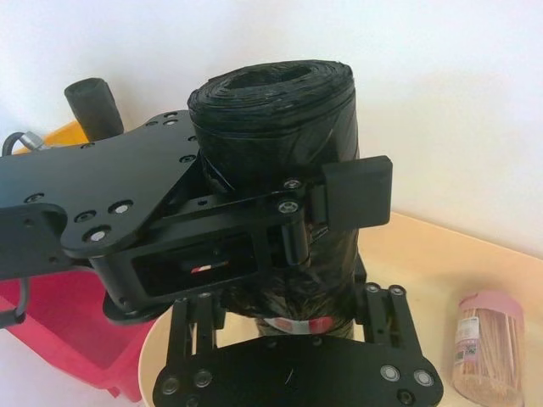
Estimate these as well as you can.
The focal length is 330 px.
<question>How far would I have to move to get from point (410, 147) to point (384, 365) in a straight line? Use meters.</question>
<answer>0.222 metres.</answer>
<question>How far are point (245, 153) and point (352, 163) from each other? Use meters.</question>
<answer>0.025 metres.</answer>
<question>Compare point (410, 147) with point (352, 163): which one is closer to the camera?</question>
<answer>Point (352, 163).</answer>
<question>Find which of point (384, 365) and point (438, 263) lies farther from the camera.</question>
<answer>Point (438, 263).</answer>
